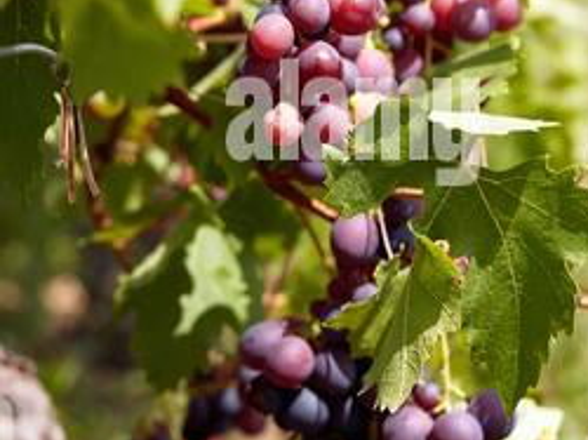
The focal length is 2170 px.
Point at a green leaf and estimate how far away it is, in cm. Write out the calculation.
Position in the image: (518, 264)
Edges: (511, 403), (525, 163)
Size in the image = sqrt((525 - 511)^2 + (403 - 163)^2) = 240 px
Actual size ≈ 9.3 cm
Depth = focal length * actual size / size in the image = 2170 * 9.3 / 240 = 84.1 cm
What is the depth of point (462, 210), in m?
0.855
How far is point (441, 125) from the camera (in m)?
0.857
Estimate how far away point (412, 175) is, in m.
0.851
